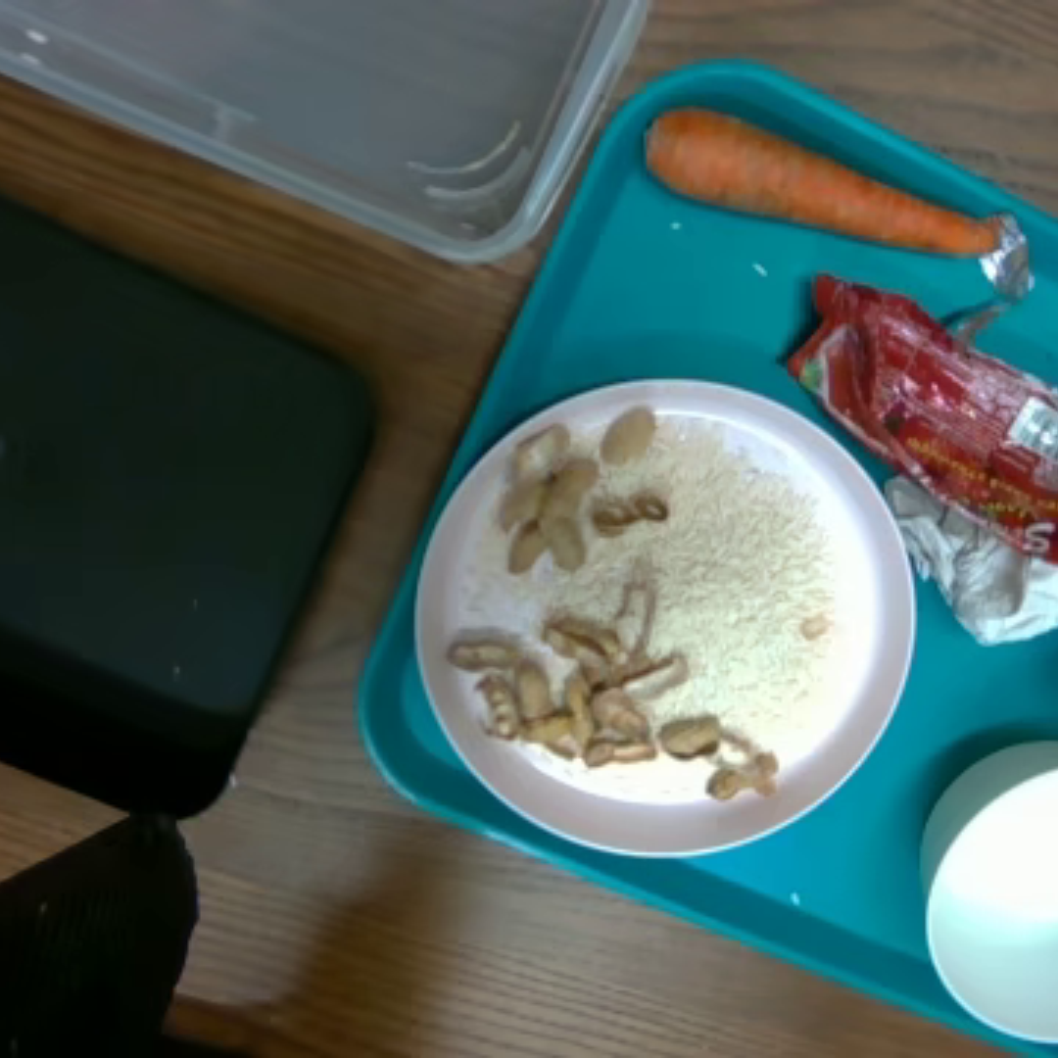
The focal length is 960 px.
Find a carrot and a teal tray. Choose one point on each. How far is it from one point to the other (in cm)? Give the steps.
Carrot: at (736, 166), depth ~ 31.8 cm
Teal tray: at (668, 298), depth ~ 35.0 cm
Difference in the image plane ~ 4.3 cm
Depth difference = 35.0 - 31.8 = 3.2 cm
Distance = sqrt(difference in the image plane**2 + depth difference**2) = sqrt(4.3**2 + 3.2**2) = 5.4 cm
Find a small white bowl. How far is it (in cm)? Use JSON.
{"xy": [1030, 824], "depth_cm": 38.5}
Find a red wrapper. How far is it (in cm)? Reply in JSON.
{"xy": [1003, 445], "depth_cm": 35.2}
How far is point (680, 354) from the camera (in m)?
0.355
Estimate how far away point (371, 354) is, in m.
0.353
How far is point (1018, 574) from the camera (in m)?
0.347
